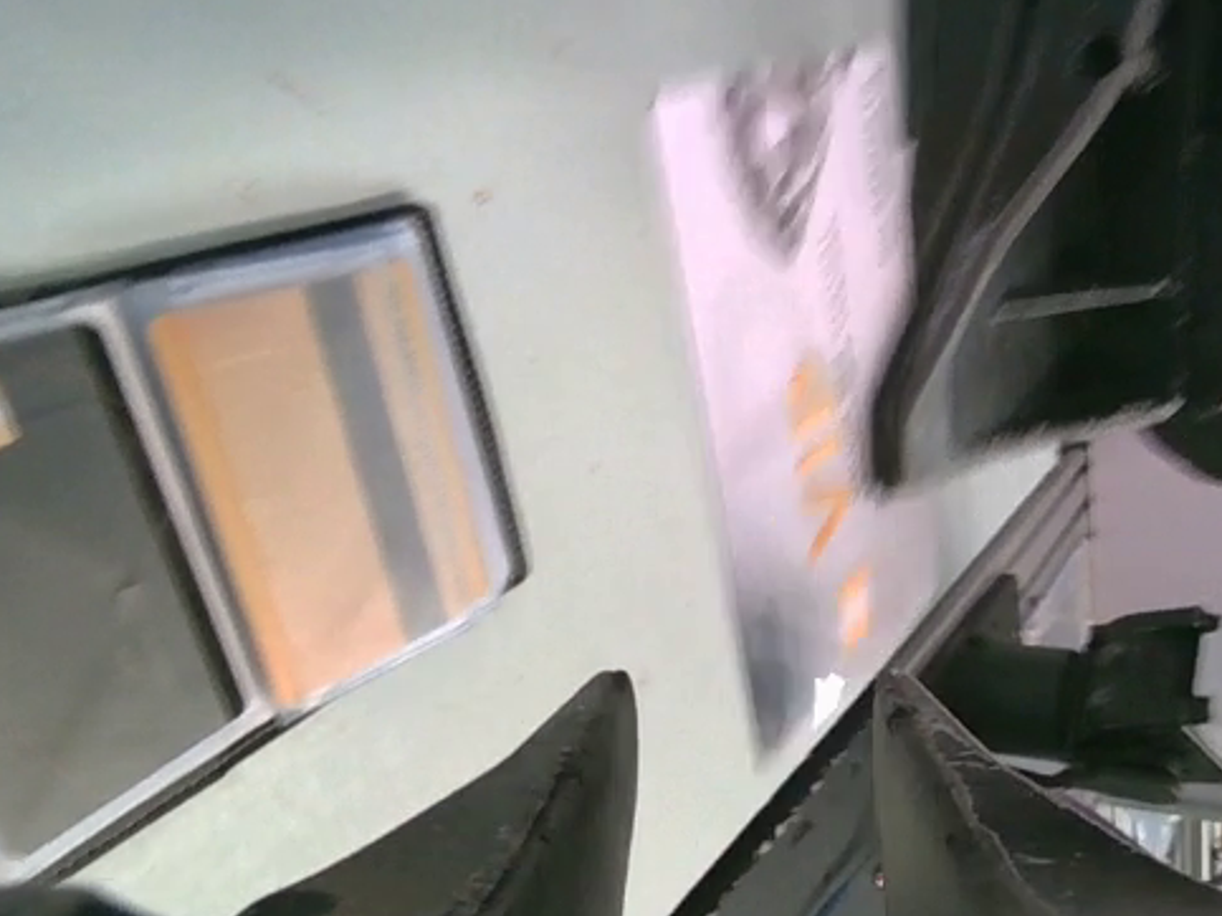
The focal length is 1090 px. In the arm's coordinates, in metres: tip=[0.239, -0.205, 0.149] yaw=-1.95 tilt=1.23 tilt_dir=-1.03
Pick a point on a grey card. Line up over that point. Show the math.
Grey card: at (13, 585)
Spot straight below the gripper: (174, 640)
Error right in the image: about -0.030 m
Error up in the image: about 0.012 m
Image right, in the arm's axes = (cos(yaw), sin(yaw)) = (cos(-1.95), sin(-1.95)) = (-0.370, -0.929)
Image up, in the arm's axes = (-sin(yaw), cos(yaw)) = (0.929, -0.370)
Move = error right * image right + error up * image up = -0.030 * (-0.370, -0.929) + 0.012 * (0.929, -0.370) = (0.022, 0.023) m
Target = tip + move = (0.239, -0.205) + (0.022, 0.023) = (0.261, -0.182) m
Distance to move = sqrt(0.022^2 + 0.023^2) = 0.032 m
Lined up before the move (within 0.02 m)? 0.032 >= 0.02, so no
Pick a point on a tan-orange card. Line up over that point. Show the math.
Tan-orange card: at (330, 492)
Spot straight below the gripper: (174, 640)
Error right in the image: about 0.033 m
Error up in the image: about 0.030 m
Image right, in the arm's axes = (cos(yaw), sin(yaw)) = (cos(-1.95), sin(-1.95)) = (-0.370, -0.929)
Image up, in the arm's axes = (-sin(yaw), cos(yaw)) = (0.929, -0.370)
Move = error right * image right + error up * image up = 0.033 * (-0.370, -0.929) + 0.030 * (0.929, -0.370) = (0.016, -0.042) m
Target = tip + move = (0.239, -0.205) + (0.016, -0.042) = (0.255, -0.247) m
Distance to move = sqrt(0.016^2 + (-0.042)^2) = 0.045 m
Lined up before the move (within 0.02 m)? 0.045 >= 0.02, so no
